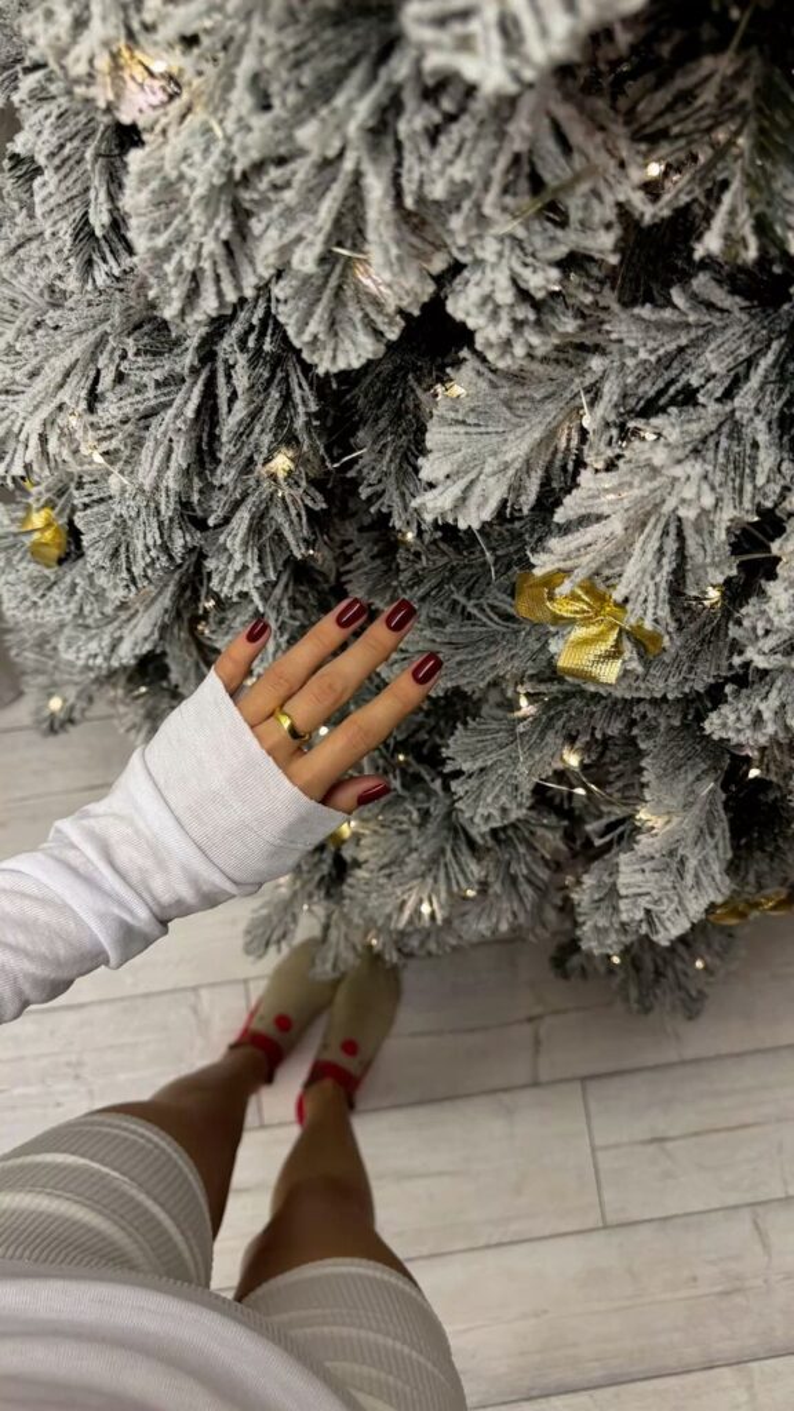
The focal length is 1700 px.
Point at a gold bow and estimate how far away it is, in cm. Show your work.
Position in the image: (587, 626)
Endpoints: (518, 578), (658, 655)
Size in the image = √((658 − 518)² + (655 − 578)²) = 160 px
Real size ≈ 8.3 cm
Depth = focal length × real size / size in the image = 1700 × 8.3 / 160 = 88.2 cm
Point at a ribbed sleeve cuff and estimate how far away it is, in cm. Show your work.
Position in the image: (232, 788)
Endpoints: (172, 713), (291, 866)
Size in the image = √((291 − 172)² + (866 − 713)²) = 194 px
Real size ≈ 10.2 cm
Depth = focal length × real size / size in the image = 1700 × 10.2 / 194 = 89.4 cm
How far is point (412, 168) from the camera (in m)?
0.67
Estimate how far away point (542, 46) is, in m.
0.60
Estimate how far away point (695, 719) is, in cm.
99.5
